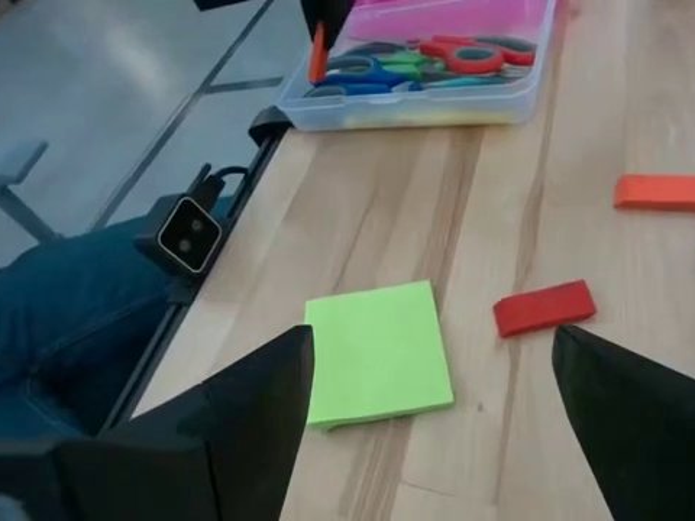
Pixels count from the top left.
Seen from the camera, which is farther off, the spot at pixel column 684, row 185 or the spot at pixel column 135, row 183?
The spot at pixel column 135, row 183

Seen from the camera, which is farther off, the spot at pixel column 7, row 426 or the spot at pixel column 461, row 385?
The spot at pixel column 7, row 426

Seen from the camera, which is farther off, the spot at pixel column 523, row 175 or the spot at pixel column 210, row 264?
The spot at pixel column 210, row 264

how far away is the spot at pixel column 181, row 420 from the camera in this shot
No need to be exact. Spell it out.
Six centimetres

